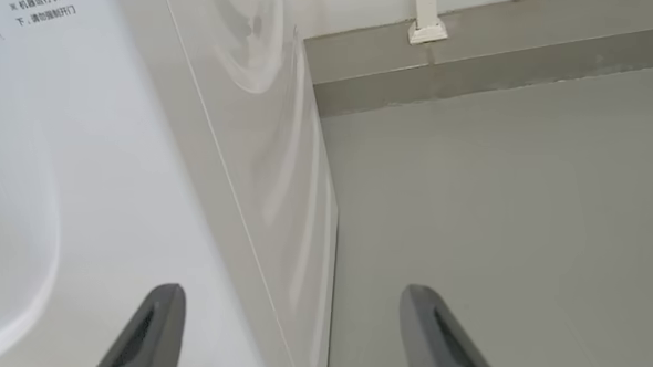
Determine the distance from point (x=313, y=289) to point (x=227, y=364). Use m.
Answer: 0.20 m.
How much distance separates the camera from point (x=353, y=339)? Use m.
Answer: 0.64 m.
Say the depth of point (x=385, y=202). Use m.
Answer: 0.83 m.
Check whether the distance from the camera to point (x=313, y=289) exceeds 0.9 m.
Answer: No.
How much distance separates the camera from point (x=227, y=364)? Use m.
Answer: 0.37 m.
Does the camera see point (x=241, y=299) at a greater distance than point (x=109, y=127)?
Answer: Yes.
